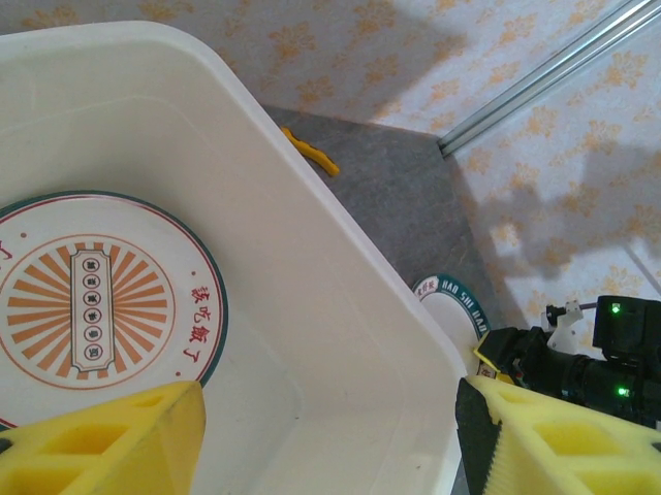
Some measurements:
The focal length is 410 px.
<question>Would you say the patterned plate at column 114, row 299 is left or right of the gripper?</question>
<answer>left</answer>
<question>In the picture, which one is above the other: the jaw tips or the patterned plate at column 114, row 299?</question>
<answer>the patterned plate at column 114, row 299</answer>
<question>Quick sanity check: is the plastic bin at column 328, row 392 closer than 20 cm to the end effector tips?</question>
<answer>no</answer>
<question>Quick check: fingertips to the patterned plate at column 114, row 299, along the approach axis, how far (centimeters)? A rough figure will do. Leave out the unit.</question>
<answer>18</answer>
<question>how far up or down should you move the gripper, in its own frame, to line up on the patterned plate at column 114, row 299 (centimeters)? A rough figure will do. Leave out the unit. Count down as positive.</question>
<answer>9</answer>
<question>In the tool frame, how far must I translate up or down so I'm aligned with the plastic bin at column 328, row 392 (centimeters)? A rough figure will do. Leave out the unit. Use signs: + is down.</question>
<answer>21</answer>
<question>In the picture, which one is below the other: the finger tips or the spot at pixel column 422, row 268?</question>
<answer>the finger tips</answer>
